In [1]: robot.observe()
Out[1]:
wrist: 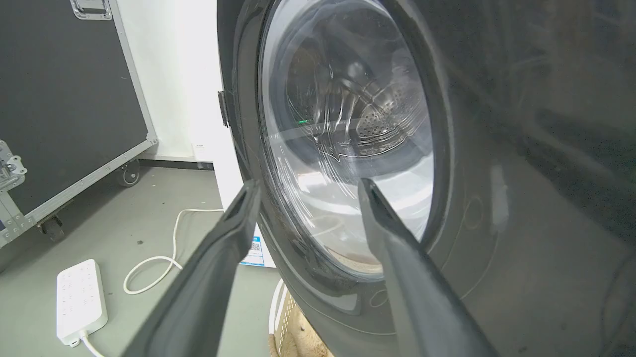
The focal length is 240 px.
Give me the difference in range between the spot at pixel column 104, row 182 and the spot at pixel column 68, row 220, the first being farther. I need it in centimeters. ~22.2 centimetres
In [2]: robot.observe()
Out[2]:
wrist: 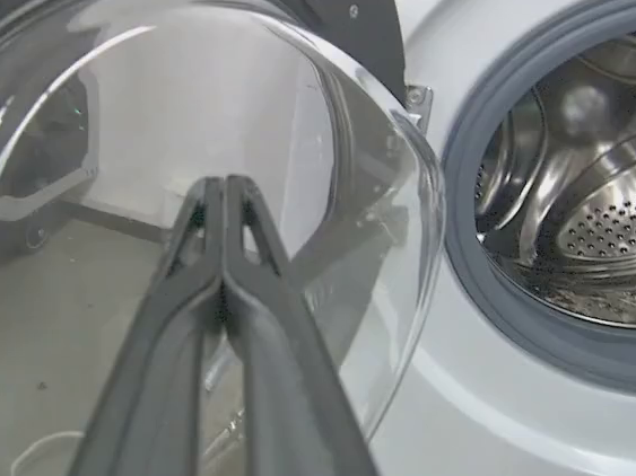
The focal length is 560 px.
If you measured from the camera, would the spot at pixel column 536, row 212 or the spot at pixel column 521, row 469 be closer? the spot at pixel column 521, row 469
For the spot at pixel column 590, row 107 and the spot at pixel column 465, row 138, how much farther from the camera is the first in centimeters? ~30.5 centimetres
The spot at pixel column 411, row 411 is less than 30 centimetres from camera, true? no
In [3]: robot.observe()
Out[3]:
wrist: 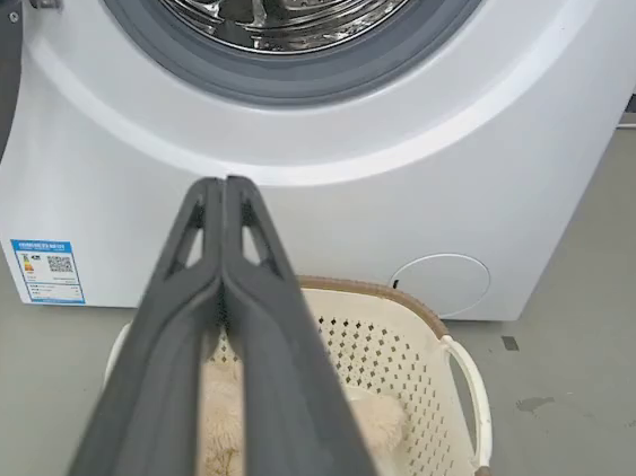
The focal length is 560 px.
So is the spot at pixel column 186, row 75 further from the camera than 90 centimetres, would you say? no
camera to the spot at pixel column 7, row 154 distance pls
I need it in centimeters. ~49.1 centimetres
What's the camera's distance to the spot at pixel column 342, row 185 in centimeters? ~54.5 centimetres
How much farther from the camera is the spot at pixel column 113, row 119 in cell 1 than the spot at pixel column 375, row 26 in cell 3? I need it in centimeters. 40.7 centimetres
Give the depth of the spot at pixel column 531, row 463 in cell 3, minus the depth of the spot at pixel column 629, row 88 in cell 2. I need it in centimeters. -11.7 centimetres
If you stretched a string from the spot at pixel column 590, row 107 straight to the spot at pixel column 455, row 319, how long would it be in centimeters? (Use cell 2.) ~41.7 centimetres
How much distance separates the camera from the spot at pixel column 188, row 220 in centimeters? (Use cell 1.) ~86.9 centimetres
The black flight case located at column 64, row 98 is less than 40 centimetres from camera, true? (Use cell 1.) no
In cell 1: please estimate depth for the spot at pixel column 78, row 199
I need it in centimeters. ~99.5 centimetres
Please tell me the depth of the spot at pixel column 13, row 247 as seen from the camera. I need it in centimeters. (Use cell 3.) ~57.9 centimetres
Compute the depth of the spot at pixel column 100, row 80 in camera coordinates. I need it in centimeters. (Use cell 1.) ~82.7 centimetres
